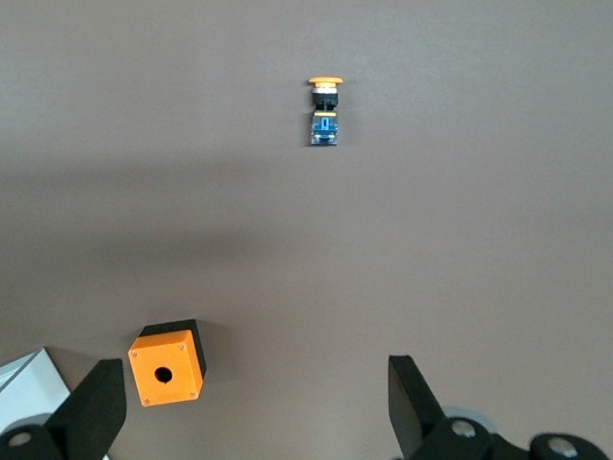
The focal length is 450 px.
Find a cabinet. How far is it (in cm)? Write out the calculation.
Location: (164, 363)
Endpoints: (161, 326), (172, 403)
Apparent size = sqrt((172 - 161)**2 + (403 - 326)**2) = 78 px
Real size ~ 9.5 cm
Depth = focal length * real size / apparent size = 450 * 9.5 / 78 = 54.8 cm
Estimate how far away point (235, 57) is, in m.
0.53
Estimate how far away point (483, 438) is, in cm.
10.0
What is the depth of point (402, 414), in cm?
13.4
